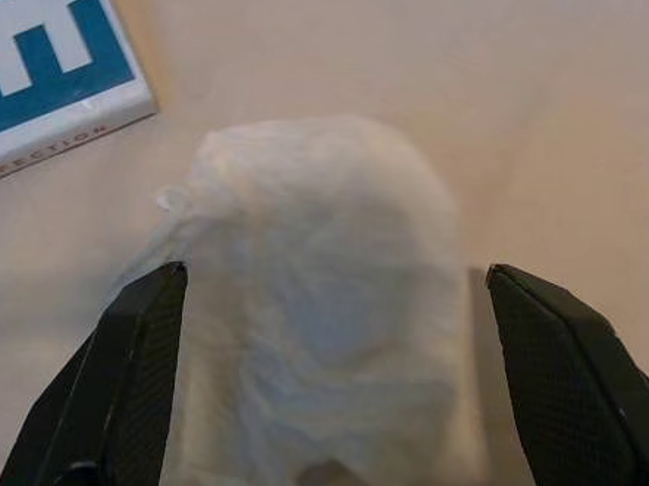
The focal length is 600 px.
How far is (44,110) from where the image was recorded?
116mm

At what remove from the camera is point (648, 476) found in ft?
0.215

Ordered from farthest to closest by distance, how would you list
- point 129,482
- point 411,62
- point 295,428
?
1. point 411,62
2. point 295,428
3. point 129,482

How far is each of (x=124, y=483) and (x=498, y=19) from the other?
11.7cm

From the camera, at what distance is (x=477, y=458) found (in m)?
0.100

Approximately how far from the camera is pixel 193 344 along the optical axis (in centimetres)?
9.9

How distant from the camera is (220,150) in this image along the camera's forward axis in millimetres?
108

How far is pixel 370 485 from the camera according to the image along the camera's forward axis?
9.4 centimetres

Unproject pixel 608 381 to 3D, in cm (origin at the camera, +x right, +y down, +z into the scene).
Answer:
(3.6, 1.8, 8.0)

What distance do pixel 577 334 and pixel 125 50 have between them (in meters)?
0.099

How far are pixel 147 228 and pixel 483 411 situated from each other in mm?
72

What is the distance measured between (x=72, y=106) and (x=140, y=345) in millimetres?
63

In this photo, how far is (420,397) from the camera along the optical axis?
99 mm

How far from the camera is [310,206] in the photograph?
0.098 metres

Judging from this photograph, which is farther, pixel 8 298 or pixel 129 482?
pixel 8 298

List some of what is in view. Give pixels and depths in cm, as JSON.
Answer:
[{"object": "crumpled white tissue", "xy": [316, 306], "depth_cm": 10.0}]

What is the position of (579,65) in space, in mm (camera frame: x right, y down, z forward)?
(55, -38, 129)
